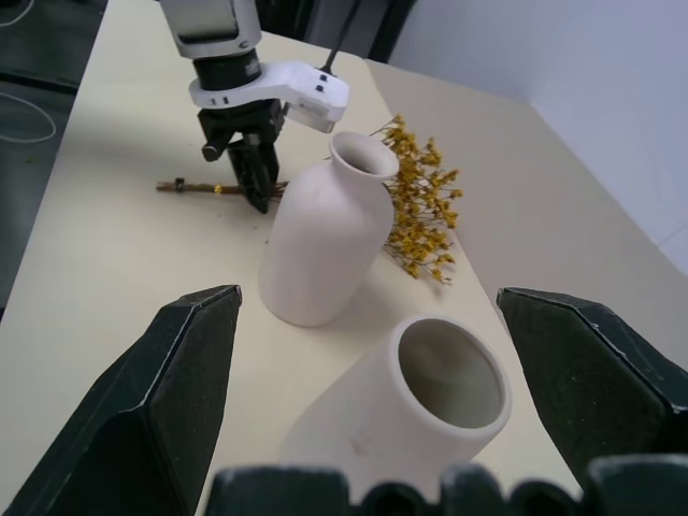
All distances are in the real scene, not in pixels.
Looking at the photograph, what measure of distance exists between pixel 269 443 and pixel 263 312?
0.100 m

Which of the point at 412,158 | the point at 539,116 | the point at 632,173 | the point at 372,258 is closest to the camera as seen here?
the point at 372,258

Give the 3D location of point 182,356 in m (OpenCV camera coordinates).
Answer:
(-0.024, 0.015, 0.066)

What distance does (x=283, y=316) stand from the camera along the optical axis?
0.328 metres

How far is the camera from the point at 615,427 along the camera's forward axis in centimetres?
6.5

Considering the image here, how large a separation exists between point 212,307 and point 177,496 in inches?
1.25

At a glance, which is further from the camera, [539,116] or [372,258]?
[539,116]

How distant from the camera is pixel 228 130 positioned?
34.4 cm

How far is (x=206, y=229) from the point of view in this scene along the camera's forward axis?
369 mm

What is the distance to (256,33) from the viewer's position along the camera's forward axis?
0.977 ft

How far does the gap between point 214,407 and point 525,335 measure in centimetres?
6.6

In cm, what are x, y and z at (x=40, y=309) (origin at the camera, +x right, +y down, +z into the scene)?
(-19.3, 3.3, 27.1)

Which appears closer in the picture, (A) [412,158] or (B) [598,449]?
(B) [598,449]

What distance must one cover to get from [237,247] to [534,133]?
736 mm

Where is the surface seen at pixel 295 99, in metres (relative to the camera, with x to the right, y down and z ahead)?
(-0.033, -0.119, 0.318)

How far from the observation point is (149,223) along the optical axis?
13.84 inches

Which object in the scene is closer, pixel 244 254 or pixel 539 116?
pixel 244 254

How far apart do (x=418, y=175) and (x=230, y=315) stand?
1.166ft

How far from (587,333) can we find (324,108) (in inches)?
11.24

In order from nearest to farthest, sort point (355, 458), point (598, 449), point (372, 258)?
1. point (598, 449)
2. point (355, 458)
3. point (372, 258)

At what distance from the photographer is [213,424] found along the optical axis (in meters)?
0.081

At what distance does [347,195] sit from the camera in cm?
26.2

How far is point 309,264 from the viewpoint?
280 millimetres
